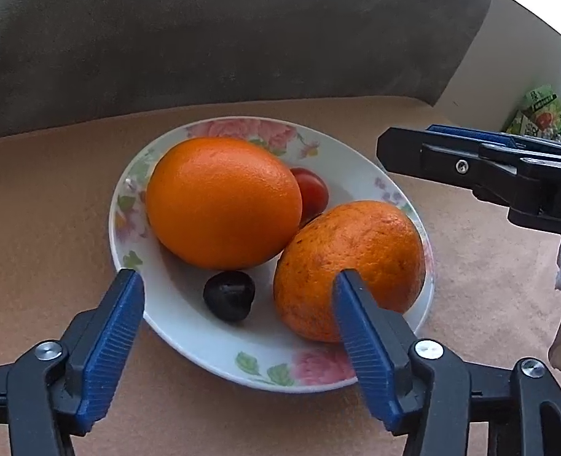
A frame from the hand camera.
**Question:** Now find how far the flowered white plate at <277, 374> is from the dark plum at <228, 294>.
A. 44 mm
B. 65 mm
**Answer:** A. 44 mm

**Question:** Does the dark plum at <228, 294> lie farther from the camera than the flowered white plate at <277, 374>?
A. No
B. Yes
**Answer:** B. Yes

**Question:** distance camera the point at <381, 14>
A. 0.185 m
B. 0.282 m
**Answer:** B. 0.282 m

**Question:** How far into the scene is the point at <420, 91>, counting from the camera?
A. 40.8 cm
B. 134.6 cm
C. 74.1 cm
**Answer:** A. 40.8 cm

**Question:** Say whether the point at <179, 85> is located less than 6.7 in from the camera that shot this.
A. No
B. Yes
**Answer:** A. No

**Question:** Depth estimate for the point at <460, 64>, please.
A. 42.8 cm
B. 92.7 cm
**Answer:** A. 42.8 cm

